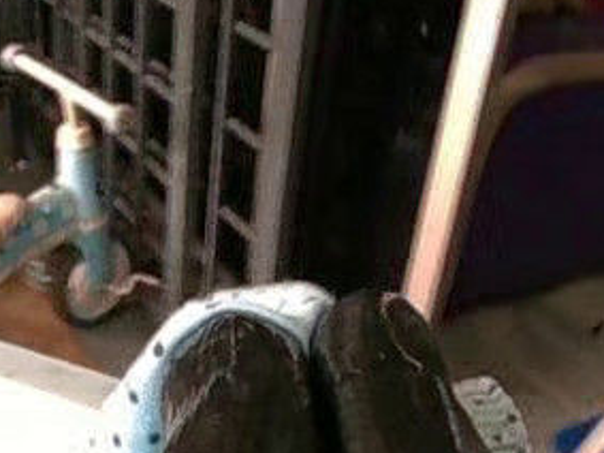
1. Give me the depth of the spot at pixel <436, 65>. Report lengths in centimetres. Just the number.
103.8
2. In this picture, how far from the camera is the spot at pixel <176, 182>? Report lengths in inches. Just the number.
48.7
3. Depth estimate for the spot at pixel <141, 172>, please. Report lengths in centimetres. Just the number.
136.5
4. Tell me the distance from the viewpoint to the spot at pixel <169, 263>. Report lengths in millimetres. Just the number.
1288
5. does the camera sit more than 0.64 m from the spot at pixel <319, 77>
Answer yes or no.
Yes.
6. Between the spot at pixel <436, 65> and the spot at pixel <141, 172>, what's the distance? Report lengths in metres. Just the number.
0.534
